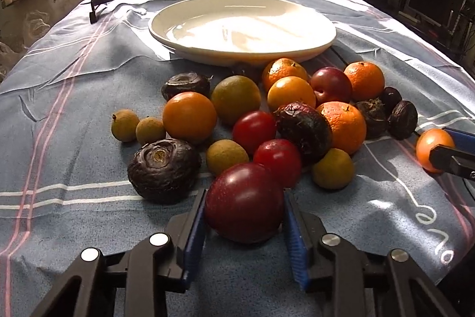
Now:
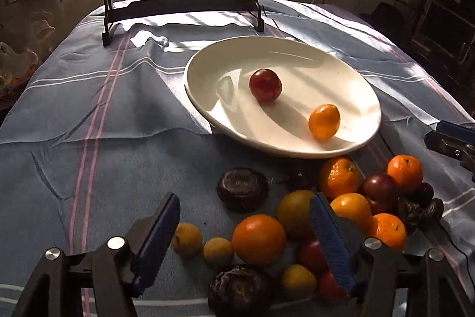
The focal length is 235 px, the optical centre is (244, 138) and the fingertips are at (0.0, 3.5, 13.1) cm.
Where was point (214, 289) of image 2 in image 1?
[136, 159]
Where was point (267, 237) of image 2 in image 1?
[191, 106]
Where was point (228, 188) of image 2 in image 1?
[170, 83]
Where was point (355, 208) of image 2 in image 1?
[292, 87]
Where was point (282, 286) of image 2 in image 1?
[207, 157]
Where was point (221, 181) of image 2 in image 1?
[166, 81]
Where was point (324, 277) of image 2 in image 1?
[256, 153]
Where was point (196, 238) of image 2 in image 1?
[131, 120]
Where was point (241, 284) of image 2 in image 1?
[161, 150]
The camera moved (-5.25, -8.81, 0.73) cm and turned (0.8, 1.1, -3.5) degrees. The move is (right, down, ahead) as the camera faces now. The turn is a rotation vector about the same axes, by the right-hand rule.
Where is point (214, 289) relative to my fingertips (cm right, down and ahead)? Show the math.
Match in image 1: (136, 159)
Lens distortion: too large to triangulate
Estimated depth ~ 12.8 cm
Right of the camera ~ -2.0 cm
Down from the camera ~ 9.8 cm
From the fingertips = (right, down, depth) - fingertips = (-2.0, 9.8, 12.8) - (0.0, 3.5, 13.1) = (-2.0, 6.3, -0.3) cm
Between the fingers? no
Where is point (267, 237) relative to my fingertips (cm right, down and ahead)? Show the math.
Match in image 1: (191, 106)
Lens distortion: small
With the camera's turn undone = (191, 106) rotated by (-0.8, -1.1, 3.5) degrees = (188, 106)
Shift in y = 106 - 237 = -131 px
Pixels from centre = 106 - 138 = -32 px
Depth = (focal length * move down - pixels from centre * move ahead) / shift = (235 * (-8.81) - (-32) * 0.73) / (-131) = (-2070.35 - (-23.36)) / (-131) = -2046.99 / (-131) = 15.6 cm
Right of the camera ~ 1.6 cm
Down from the camera ~ 7.1 cm
From the fingertips = (right, down, depth) - fingertips = (1.6, 7.1, 15.6) - (0.0, 3.5, 13.1) = (1.6, 3.6, 2.5) cm
Between the fingers? no
